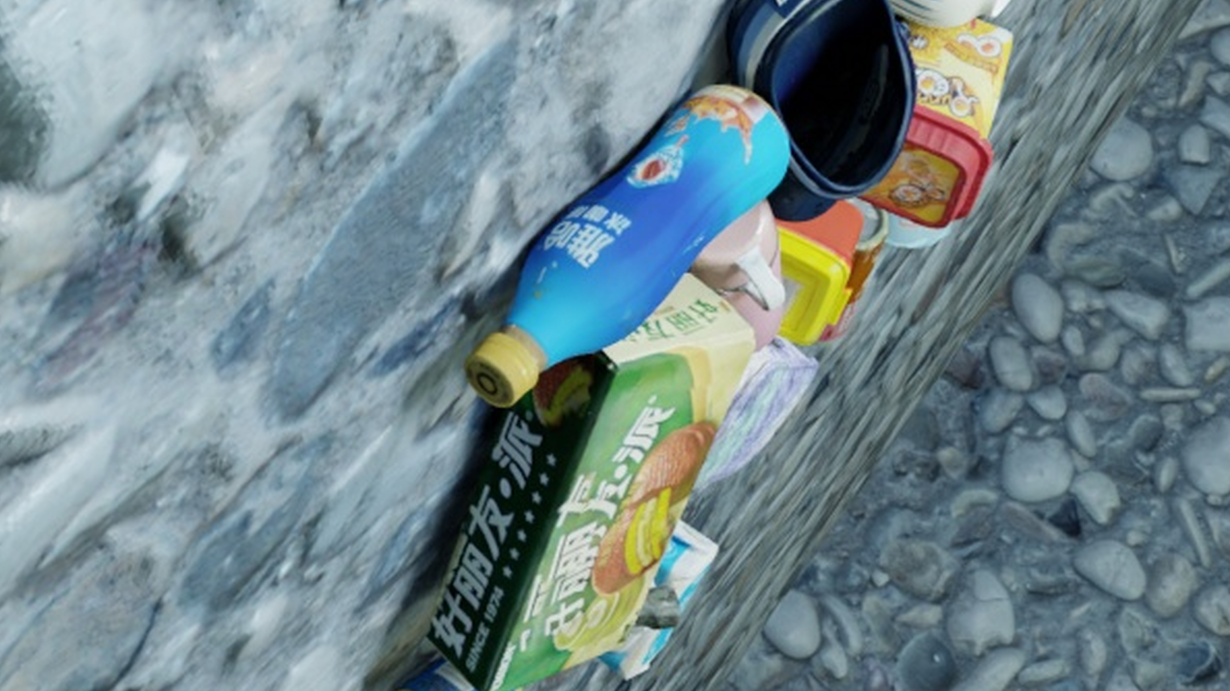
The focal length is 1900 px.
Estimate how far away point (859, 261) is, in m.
1.480
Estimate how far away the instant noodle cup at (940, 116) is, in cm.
132.0
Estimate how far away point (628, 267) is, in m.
0.884
